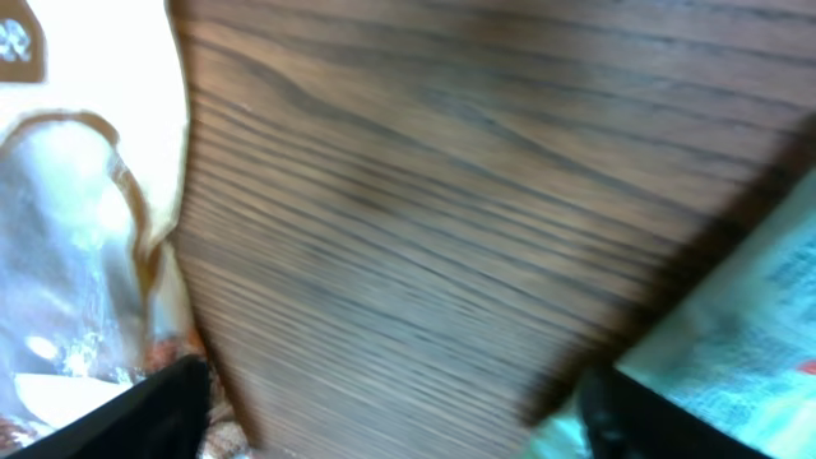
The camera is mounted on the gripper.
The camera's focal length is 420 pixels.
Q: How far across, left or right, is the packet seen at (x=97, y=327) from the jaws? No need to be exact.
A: Just about 11 cm left.
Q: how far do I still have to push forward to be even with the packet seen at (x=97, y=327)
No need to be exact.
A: 4 cm along the approach axis.
